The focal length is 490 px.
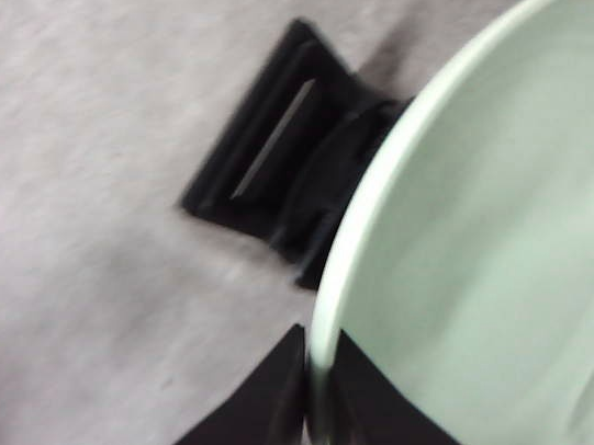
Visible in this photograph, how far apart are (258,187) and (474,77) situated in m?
0.17

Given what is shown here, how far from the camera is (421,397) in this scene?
15.9cm

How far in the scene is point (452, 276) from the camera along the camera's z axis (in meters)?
0.15

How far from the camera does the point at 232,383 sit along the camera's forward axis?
31.4 centimetres

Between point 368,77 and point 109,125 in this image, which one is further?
point 109,125

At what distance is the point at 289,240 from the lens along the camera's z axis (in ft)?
0.92

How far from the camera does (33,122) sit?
44.1cm

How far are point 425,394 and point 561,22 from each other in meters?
0.12

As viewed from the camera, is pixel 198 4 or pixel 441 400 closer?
pixel 441 400

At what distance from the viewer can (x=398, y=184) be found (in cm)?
11.8

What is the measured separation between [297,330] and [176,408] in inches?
9.72

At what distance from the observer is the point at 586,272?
0.18m

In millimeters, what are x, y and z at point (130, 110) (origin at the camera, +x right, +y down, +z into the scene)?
(-131, -88, 394)

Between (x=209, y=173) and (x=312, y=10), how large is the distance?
0.516 feet

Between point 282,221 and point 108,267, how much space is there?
0.544ft

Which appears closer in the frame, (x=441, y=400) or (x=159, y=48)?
(x=441, y=400)

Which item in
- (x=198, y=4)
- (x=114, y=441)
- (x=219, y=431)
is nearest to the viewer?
(x=219, y=431)

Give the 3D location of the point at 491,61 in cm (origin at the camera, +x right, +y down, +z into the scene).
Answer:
(4.6, -3.9, 11.7)

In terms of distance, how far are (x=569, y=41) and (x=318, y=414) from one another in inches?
4.48

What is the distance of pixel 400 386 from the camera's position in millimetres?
151

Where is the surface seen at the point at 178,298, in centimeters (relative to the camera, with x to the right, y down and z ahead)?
(-8.1, 5.2, 34.2)

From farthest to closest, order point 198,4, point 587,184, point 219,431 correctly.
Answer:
point 198,4 > point 587,184 > point 219,431

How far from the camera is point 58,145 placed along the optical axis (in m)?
0.42
